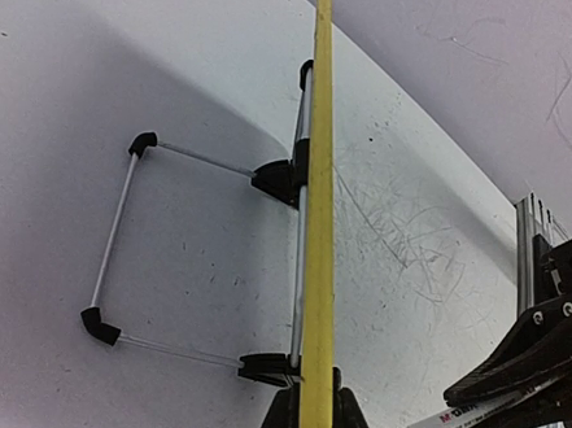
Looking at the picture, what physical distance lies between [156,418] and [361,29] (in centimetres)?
62.6

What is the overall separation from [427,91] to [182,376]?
58.8 cm

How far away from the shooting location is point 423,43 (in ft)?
2.07

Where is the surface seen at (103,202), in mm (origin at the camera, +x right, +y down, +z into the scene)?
(-123, -6, 280)

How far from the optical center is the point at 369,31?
2.145ft

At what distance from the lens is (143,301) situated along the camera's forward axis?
264 millimetres

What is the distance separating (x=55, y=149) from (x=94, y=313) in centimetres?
11.8

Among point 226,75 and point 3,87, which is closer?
point 3,87

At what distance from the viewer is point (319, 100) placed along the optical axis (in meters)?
0.12

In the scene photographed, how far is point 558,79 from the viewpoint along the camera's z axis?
57.4cm

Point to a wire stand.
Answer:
(100, 326)

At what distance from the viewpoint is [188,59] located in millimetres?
404

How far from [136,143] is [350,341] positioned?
22.6 cm

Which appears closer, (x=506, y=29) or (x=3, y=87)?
(x=3, y=87)

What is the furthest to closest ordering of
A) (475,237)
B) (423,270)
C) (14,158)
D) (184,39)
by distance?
1. (475,237)
2. (423,270)
3. (184,39)
4. (14,158)

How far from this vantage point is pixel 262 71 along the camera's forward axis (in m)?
0.46

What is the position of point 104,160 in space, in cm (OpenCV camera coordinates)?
(-13.0, -3.6, 29.6)

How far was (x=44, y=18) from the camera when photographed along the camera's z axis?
321 millimetres
